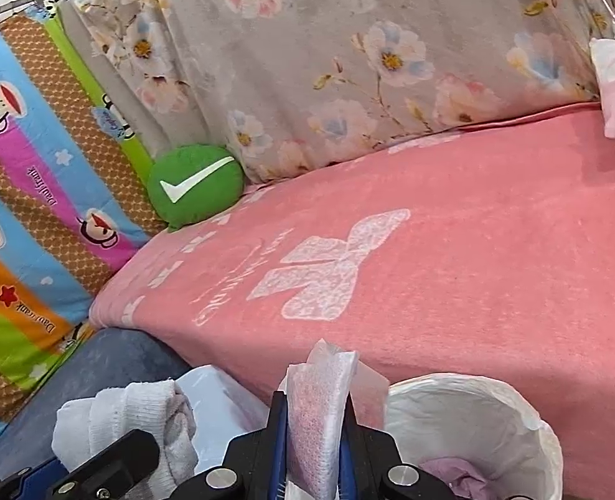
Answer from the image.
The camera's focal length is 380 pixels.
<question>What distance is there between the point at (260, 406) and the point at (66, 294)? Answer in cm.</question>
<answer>A string stretched from the point at (260, 406) to the point at (66, 294) would measure 85.8 cm.</answer>
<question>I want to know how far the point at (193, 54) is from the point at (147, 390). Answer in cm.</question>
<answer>The actual distance between the point at (193, 54) and the point at (147, 390) is close to 119.4 cm.</answer>
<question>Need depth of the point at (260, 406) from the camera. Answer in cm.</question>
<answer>The camera's distance to the point at (260, 406) comes out to 56.9 cm.</answer>
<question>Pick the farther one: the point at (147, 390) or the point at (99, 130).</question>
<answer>From the camera's viewpoint, the farther of the point at (147, 390) and the point at (99, 130) is the point at (99, 130).</answer>
